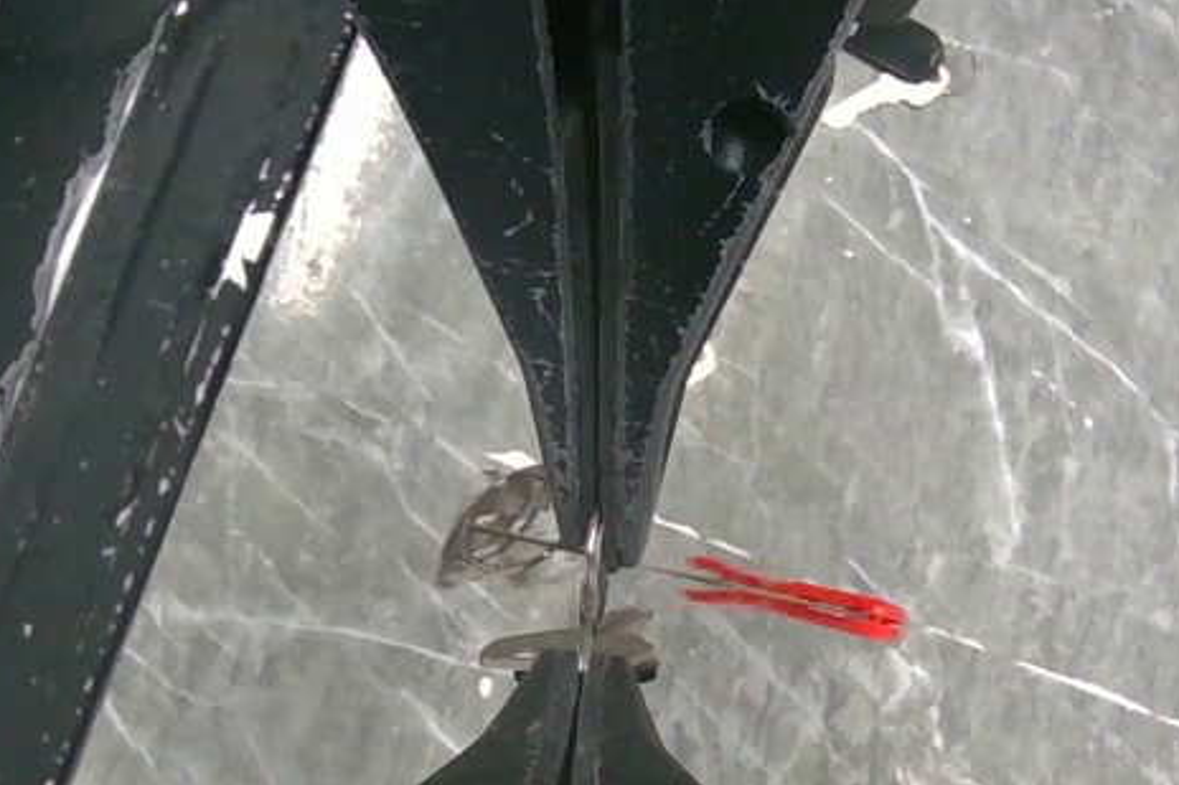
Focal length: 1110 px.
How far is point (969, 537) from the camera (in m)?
0.444
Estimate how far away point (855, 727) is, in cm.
44.4
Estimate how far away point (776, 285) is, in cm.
43.2
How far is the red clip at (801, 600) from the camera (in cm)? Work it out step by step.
Physical span: about 8.2 cm
Endpoints: (706, 580), (903, 622)
Apparent span = sqrt((903 - 706)^2 + (622 - 580)^2) = 201 px
Depth = focal length * physical span / apparent span = 1110 * 8.2 / 201 = 45.3 cm
